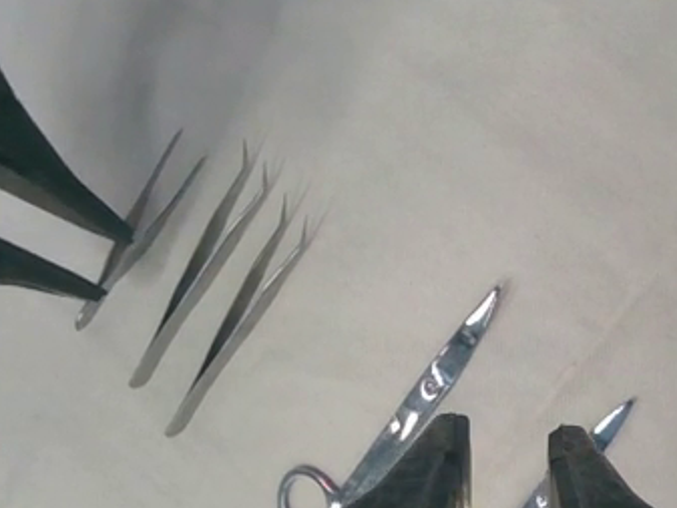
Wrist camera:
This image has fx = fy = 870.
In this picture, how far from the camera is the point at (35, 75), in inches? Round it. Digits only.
16
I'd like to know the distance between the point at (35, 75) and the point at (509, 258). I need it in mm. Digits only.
228
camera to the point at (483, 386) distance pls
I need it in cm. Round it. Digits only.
28
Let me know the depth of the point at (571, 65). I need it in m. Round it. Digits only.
0.26
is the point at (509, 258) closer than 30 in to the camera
Yes
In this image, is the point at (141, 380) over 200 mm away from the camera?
Yes
